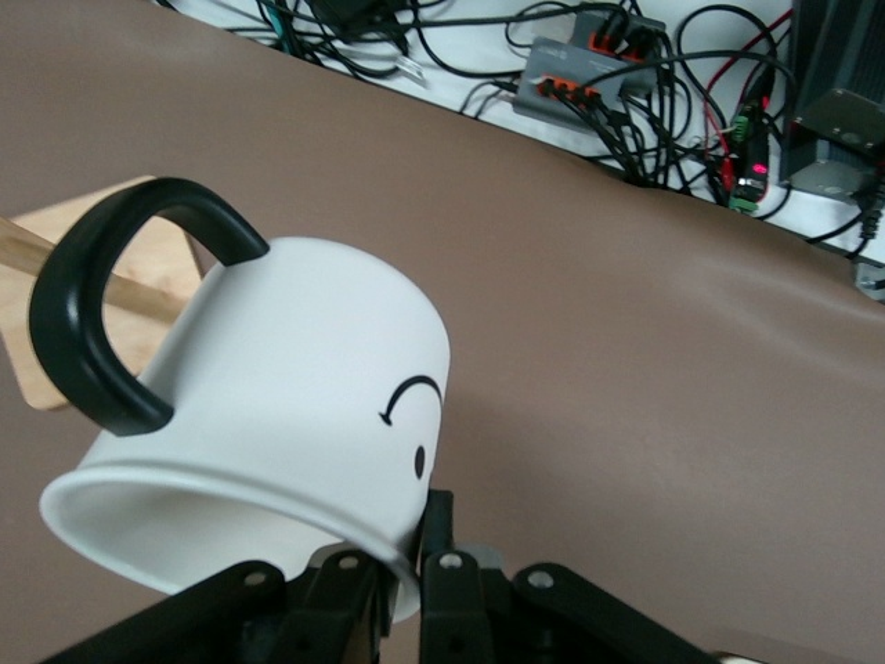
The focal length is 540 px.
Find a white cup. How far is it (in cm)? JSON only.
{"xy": [271, 439], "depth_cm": 11.7}
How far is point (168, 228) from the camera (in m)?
0.465
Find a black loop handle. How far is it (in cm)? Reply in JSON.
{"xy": [78, 358], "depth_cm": 9.7}
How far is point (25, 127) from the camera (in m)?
0.468
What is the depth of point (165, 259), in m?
0.461
